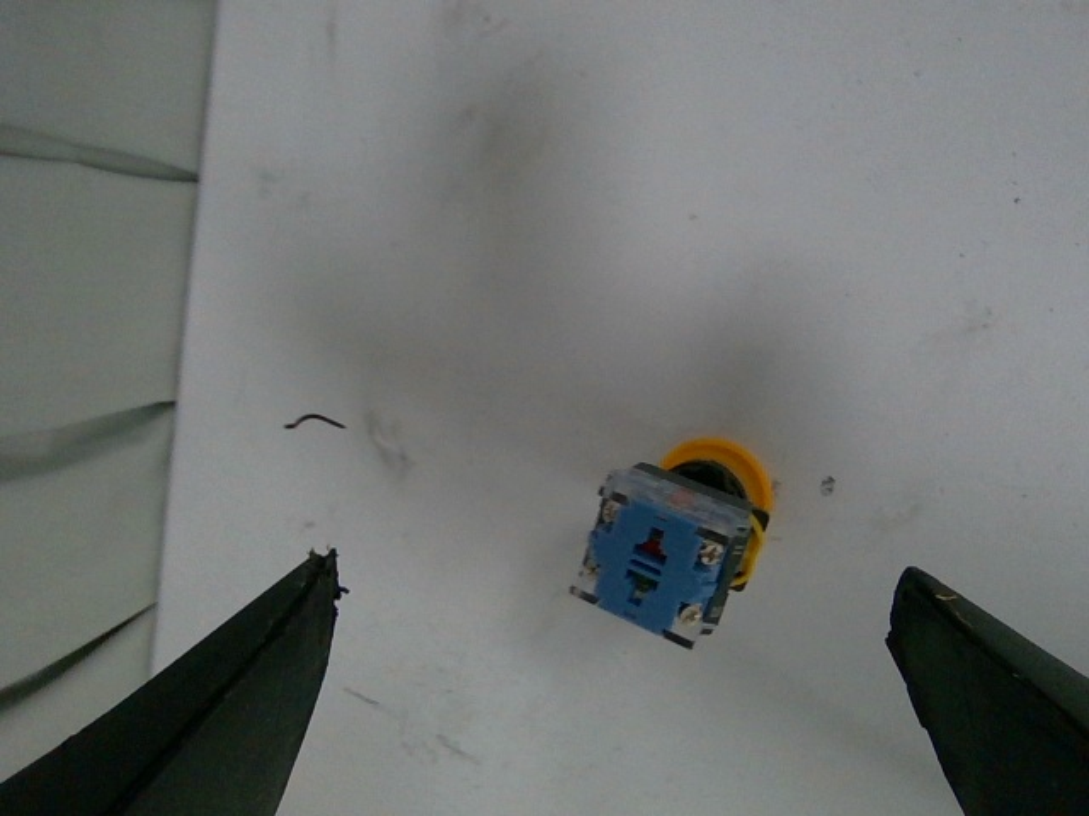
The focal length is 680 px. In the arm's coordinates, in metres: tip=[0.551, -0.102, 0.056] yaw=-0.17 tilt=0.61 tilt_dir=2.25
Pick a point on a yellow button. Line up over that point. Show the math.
Yellow button: pixel (667, 555)
Spot straight below the gripper: (758, 438)
Error right in the picture ~ -0.007 m
Error up in the picture ~ -0.017 m
Picture right, in the arm's axes = (cos(yaw), sin(yaw)) = (cos(-0.17), sin(-0.17)) = (0.986, -0.169)
Picture up, in the arm's axes = (-sin(yaw), cos(yaw)) = (0.169, 0.986)
Move = error right * picture right + error up * picture up = -0.007 * (0.986, -0.169) + (-0.017) * (0.169, 0.986) = (-0.010, -0.016) m
New position = tip + move = (0.551, -0.102) + (-0.010, -0.016) = (0.541, -0.118) m
Distance to move = sqrt((-0.010)**2 + (-0.016)**2) = 0.019 m
Already lined up (within 0.02 m)? 0.019 < 0.02, so yes
